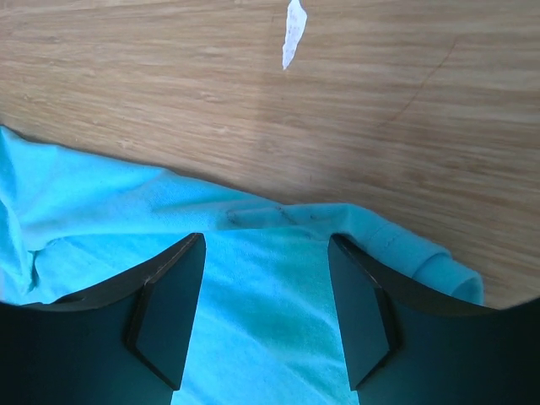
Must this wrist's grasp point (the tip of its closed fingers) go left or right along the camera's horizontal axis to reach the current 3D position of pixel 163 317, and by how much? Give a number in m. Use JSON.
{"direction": "left", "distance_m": 0.028}

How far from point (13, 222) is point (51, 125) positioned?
160 millimetres

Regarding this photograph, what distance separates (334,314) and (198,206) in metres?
0.094

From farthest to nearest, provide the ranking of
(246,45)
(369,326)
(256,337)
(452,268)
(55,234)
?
(55,234) → (256,337) → (246,45) → (452,268) → (369,326)

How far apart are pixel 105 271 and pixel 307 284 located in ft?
0.659

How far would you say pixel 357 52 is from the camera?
130 mm

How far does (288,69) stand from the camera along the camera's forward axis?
0.149 m

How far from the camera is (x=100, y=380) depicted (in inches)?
2.58

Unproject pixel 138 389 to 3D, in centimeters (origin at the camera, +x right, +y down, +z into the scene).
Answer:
(-3.3, 4.6, 8.1)

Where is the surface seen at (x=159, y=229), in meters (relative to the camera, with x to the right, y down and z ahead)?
(-0.070, 0.017, 0.208)

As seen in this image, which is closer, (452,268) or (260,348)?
(452,268)

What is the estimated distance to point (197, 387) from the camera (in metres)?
0.237

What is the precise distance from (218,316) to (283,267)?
0.208ft

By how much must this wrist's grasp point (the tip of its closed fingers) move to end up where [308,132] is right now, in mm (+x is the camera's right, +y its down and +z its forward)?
(20, -49, 0)

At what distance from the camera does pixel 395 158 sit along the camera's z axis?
0.130 meters

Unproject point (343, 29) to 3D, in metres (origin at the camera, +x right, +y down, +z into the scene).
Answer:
(0.029, -0.069, 0.131)

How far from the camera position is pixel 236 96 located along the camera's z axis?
6.63 inches

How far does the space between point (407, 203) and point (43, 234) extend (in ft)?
1.097

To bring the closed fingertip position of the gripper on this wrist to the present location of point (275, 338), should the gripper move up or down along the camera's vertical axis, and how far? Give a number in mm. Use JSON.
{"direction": "down", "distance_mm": 57}

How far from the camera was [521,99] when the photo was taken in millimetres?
104

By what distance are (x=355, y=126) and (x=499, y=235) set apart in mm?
66

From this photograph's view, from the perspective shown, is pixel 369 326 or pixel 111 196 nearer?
pixel 369 326

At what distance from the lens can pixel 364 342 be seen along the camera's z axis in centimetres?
9.6

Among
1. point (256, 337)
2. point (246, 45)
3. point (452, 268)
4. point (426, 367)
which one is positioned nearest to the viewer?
point (426, 367)

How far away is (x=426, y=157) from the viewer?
0.124 metres

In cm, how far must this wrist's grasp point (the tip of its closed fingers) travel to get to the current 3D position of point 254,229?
2.4

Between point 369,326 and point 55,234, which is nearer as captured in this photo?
point 369,326
